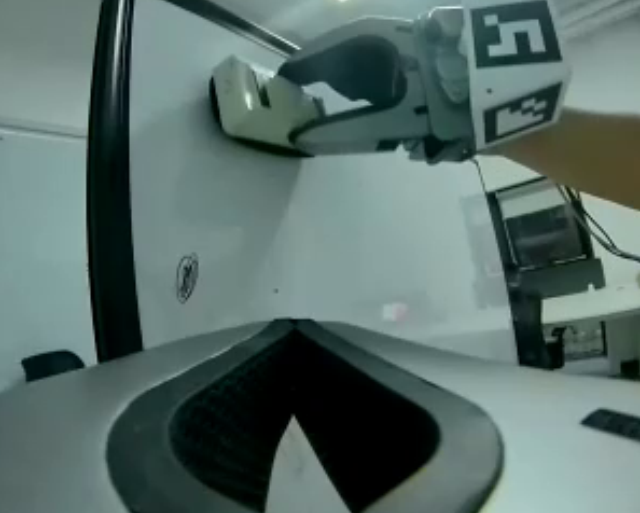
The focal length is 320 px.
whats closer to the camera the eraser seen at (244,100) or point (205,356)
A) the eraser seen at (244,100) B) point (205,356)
B
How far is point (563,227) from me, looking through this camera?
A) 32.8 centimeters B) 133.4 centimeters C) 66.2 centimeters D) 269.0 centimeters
D
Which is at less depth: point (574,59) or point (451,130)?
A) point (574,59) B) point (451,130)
B
